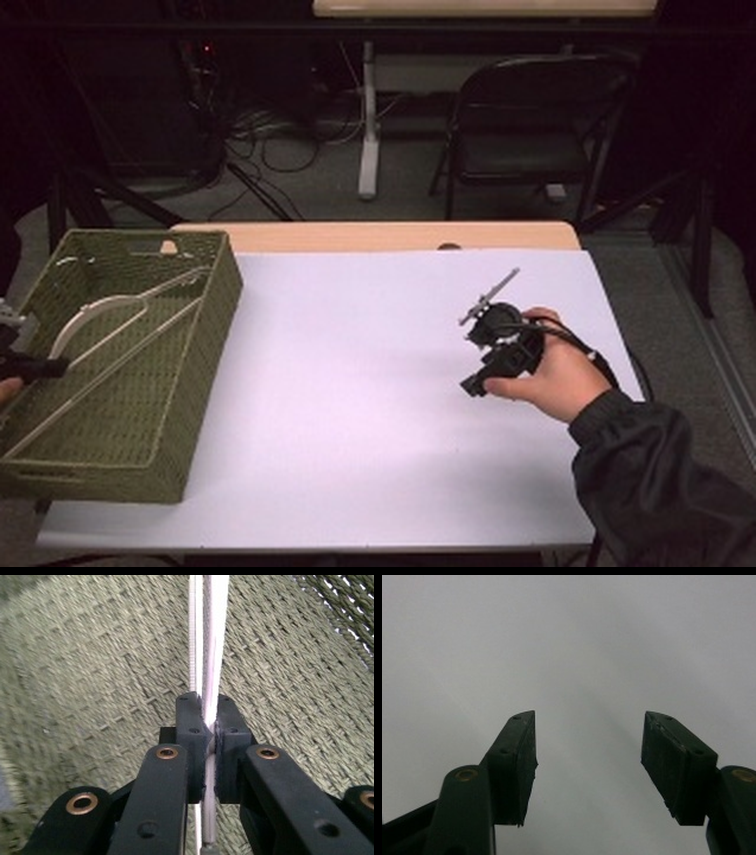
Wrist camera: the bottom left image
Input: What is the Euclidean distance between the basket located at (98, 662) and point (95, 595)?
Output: 0.064 meters.
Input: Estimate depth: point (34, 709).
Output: 0.197 meters.
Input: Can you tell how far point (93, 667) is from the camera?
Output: 0.207 meters.
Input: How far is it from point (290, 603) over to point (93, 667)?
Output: 0.176 meters.
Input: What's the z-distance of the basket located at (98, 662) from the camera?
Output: 0.208 meters.
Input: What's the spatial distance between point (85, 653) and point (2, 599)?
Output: 0.091 meters.
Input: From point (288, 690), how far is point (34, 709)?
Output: 0.199 meters.
